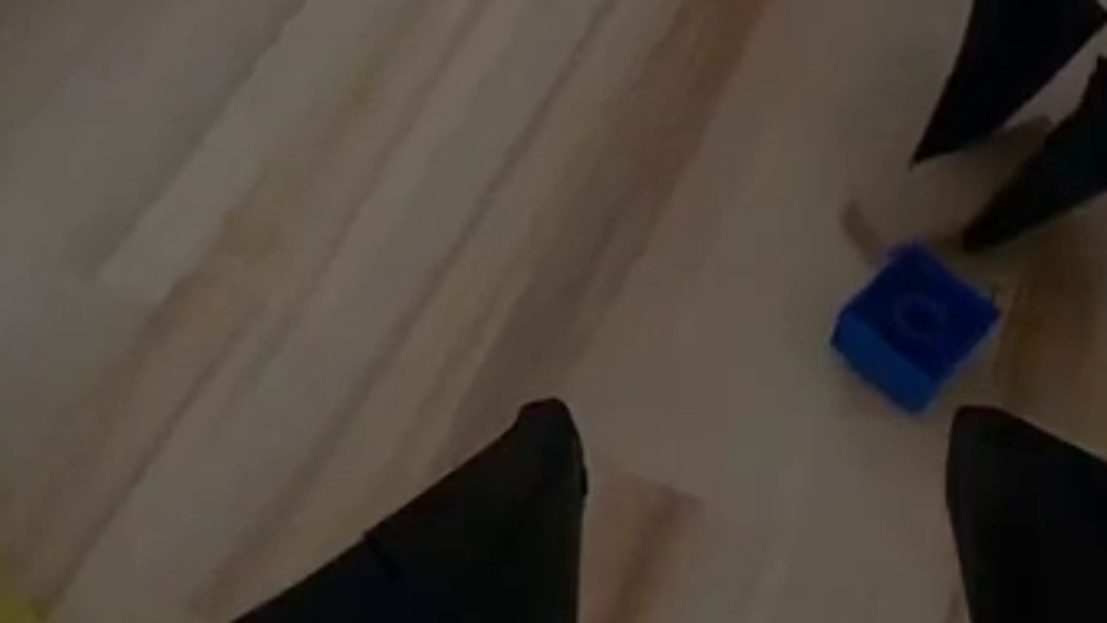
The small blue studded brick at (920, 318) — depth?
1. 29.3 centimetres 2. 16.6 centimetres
1
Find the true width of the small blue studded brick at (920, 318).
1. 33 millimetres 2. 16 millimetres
1
